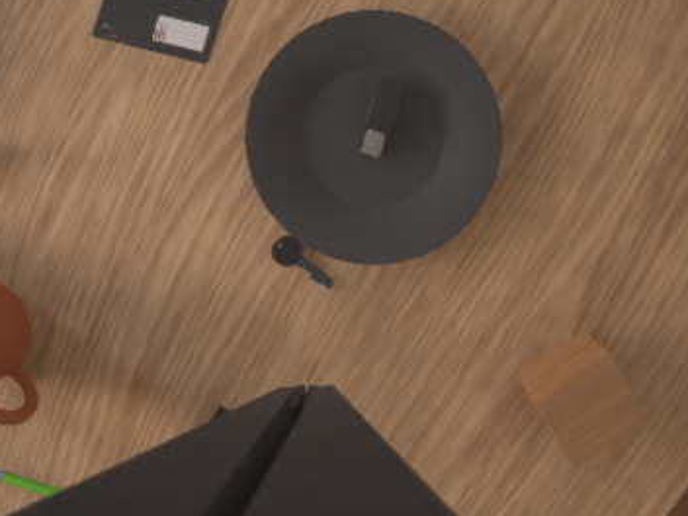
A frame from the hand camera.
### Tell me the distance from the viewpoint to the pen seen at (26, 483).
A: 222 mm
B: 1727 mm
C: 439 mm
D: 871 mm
C: 439 mm

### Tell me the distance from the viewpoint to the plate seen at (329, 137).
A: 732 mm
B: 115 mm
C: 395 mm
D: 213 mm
C: 395 mm

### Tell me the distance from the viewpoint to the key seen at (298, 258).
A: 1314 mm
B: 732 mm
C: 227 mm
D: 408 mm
D: 408 mm

